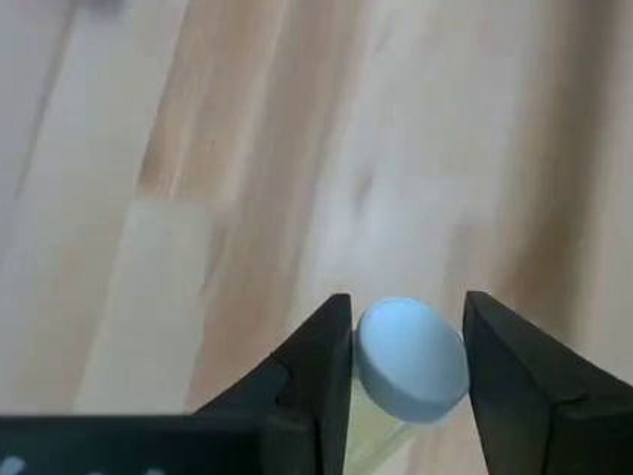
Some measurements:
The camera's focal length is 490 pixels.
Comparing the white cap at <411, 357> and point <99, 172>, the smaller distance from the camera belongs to the white cap at <411, 357>.
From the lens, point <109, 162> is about 217 millimeters away.
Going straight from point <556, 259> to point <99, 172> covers 227 millimeters.
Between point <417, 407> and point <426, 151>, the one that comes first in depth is point <417, 407>.
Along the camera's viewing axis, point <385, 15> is 241 millimeters out.
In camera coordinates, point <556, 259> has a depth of 249 millimeters.
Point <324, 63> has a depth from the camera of 234 millimeters.
